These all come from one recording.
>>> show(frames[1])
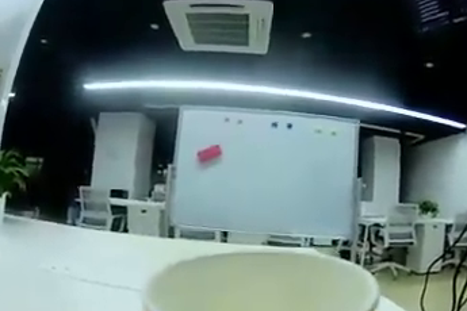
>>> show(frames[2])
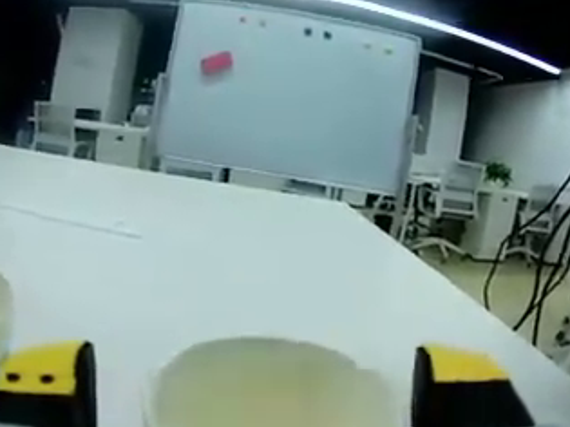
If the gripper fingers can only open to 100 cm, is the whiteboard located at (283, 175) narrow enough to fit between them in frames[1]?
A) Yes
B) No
A
